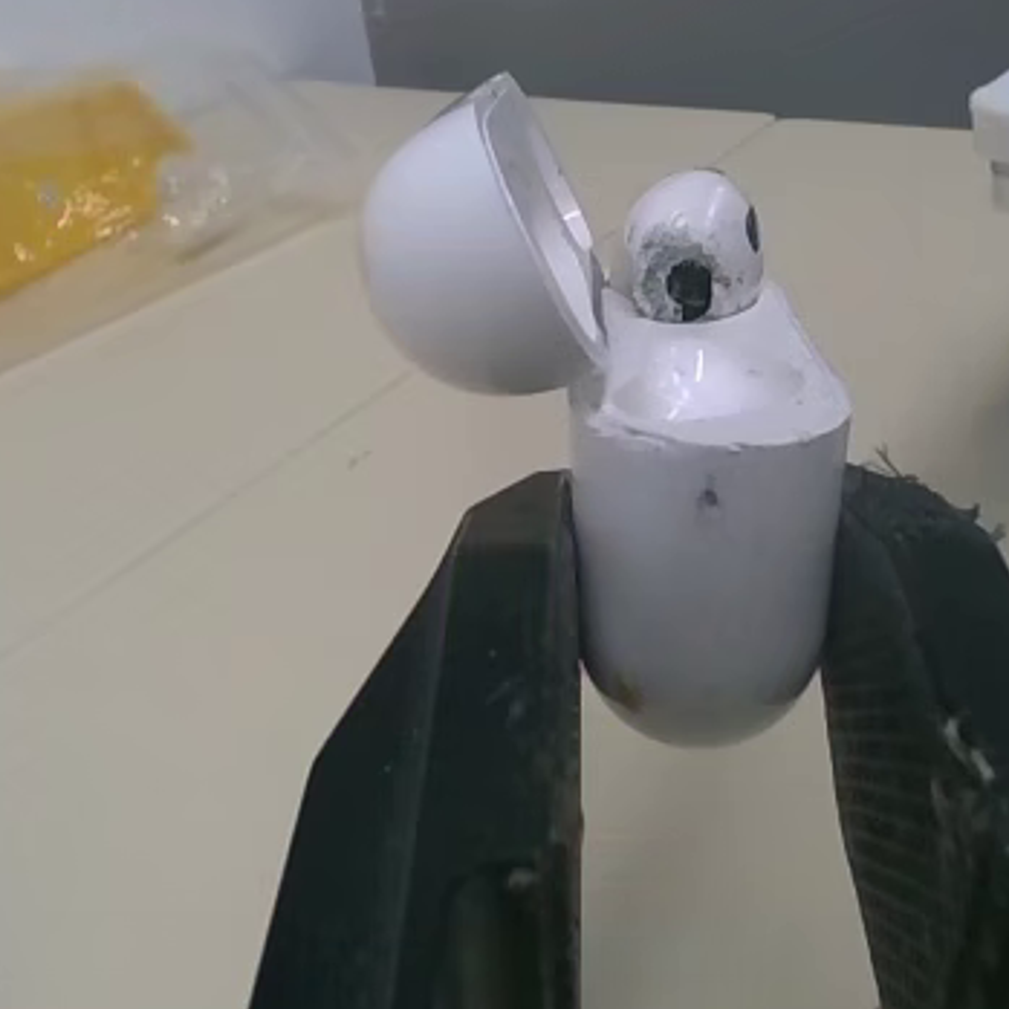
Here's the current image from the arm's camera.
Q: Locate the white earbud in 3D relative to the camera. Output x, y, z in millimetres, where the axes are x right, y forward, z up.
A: (6, 78, 12)
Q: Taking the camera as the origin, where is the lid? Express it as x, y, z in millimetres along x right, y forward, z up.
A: (-8, 76, 9)
